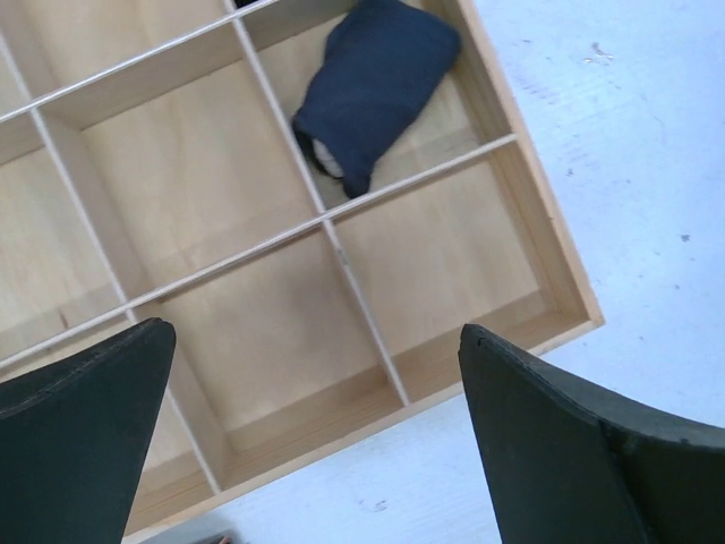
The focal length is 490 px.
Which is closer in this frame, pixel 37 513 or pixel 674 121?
pixel 37 513

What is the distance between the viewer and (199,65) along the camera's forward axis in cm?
26.8

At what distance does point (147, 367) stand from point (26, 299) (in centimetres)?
20.6

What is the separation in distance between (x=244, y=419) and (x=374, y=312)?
0.338 ft

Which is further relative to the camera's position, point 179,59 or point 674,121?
point 674,121

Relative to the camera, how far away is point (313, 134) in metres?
0.236

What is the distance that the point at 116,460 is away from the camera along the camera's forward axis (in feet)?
0.357

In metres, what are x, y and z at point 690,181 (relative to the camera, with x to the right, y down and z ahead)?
(0.207, -0.057, 0.323)

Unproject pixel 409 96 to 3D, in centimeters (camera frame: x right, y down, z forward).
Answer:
(2.4, -9.1, 25.7)

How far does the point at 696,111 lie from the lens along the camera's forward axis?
322 millimetres

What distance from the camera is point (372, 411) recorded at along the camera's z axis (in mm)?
269

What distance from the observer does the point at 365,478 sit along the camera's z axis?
307 mm

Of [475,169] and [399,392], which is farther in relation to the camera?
[475,169]

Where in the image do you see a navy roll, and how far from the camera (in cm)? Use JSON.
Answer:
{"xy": [374, 79], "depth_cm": 24.9}

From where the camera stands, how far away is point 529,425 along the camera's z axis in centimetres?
9.8

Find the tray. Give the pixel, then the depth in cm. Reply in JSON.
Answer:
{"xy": [546, 244], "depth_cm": 28.1}

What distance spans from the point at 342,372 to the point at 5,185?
22.9 centimetres

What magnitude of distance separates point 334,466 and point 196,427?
0.094 meters

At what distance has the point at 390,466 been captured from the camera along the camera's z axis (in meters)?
0.309
